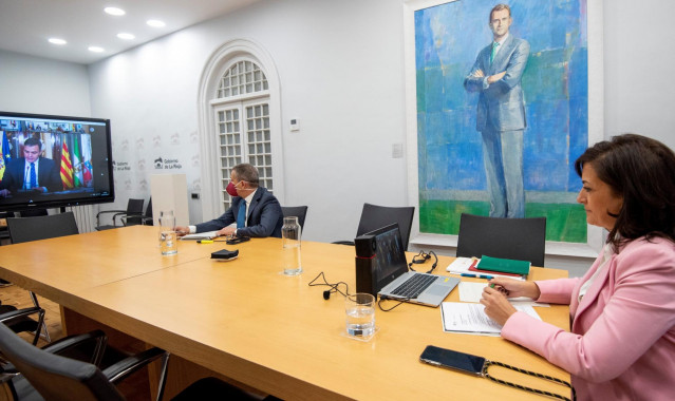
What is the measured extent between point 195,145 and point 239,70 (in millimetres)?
1307

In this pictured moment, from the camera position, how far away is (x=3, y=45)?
5.91m

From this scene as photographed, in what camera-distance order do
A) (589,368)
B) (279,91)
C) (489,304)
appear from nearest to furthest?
(589,368) < (489,304) < (279,91)

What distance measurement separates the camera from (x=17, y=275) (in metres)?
2.12

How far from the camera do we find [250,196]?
10.6ft

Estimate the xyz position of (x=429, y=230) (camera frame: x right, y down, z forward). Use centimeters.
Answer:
(90, 30, 374)

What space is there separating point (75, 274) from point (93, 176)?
4.05 meters

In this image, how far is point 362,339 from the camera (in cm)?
114

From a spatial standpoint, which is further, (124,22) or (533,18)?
(124,22)

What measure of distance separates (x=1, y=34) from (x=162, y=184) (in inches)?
121

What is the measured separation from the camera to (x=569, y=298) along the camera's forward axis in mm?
1334

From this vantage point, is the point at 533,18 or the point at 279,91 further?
the point at 279,91

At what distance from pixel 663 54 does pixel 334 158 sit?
9.53 feet

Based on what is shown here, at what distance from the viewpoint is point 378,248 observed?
1510 millimetres

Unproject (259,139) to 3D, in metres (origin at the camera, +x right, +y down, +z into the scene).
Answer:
(-1.04, -0.81, 5.05)

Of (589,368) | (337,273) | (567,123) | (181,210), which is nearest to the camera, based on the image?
(589,368)

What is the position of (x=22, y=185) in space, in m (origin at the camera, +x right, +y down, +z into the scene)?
(-3.92, -0.19, 4.73)

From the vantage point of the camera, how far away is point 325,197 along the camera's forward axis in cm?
443

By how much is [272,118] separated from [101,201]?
2917 millimetres

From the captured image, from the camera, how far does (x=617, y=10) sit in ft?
9.27

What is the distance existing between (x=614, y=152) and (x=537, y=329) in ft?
1.70

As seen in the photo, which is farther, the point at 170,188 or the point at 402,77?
the point at 170,188

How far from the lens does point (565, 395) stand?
33.0 inches
